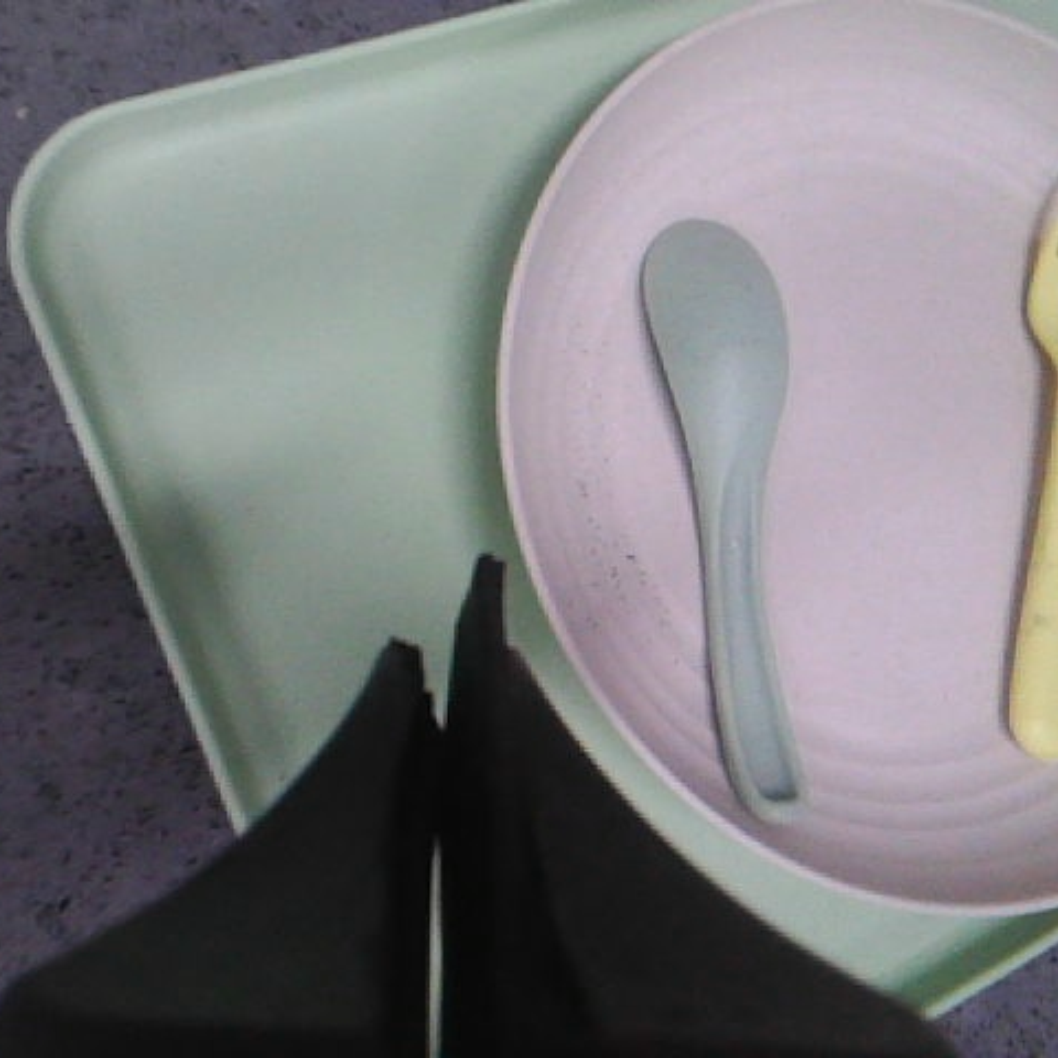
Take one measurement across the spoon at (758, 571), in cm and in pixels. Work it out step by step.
Actual size ≈ 14.4 cm
Opposite edges: (699, 220), (798, 800)
Apparent size = √((798 − 699)² + (800 − 220)²) = 588 px
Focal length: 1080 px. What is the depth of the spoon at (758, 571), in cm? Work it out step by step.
Distance from the camera = focal length × actual size / apparent size = 1080 × 14.4 / 588 = 26.4 cm
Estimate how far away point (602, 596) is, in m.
0.260
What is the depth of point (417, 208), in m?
0.269
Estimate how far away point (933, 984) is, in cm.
26.3
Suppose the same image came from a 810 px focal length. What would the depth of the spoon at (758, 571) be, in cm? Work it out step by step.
Distance from the camera = focal length × actual size / apparent size = 810 × 14.4 / 588 = 19.8 cm
